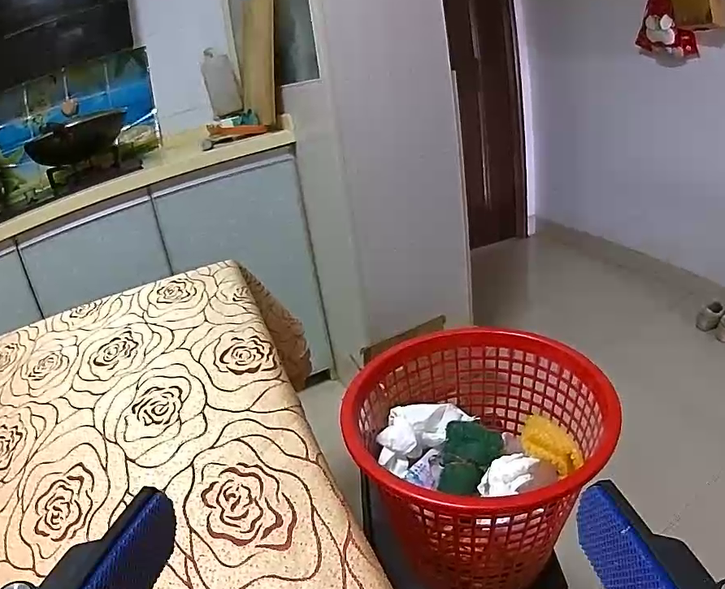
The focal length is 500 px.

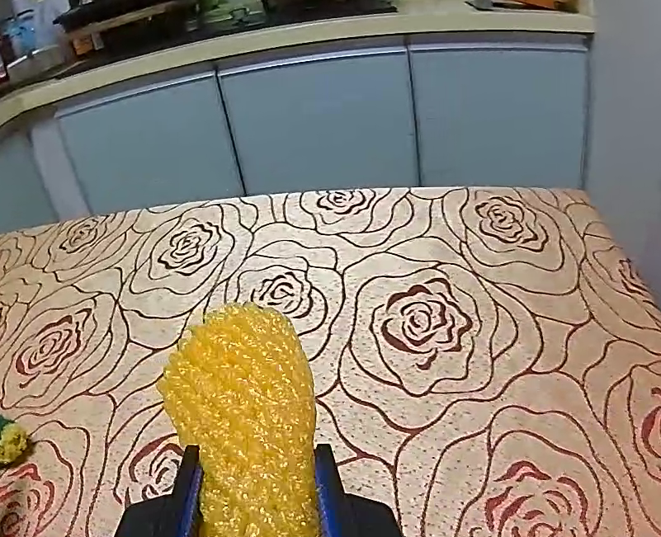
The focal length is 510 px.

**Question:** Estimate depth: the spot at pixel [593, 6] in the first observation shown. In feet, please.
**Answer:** 5.6 feet

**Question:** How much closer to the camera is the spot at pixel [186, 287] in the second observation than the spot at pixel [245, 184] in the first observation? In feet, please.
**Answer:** 2.8 feet

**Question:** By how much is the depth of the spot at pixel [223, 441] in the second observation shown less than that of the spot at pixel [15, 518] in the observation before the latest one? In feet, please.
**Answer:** 0.5 feet

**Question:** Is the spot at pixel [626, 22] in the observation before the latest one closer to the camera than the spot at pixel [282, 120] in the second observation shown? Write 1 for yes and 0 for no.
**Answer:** 0

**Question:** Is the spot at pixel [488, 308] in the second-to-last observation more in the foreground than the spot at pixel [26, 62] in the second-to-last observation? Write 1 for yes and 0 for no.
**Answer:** 0

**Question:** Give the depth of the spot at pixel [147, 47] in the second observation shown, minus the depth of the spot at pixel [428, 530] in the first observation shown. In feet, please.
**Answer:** 2.1 feet

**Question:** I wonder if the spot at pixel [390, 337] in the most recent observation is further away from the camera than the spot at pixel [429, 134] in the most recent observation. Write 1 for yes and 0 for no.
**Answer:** 0

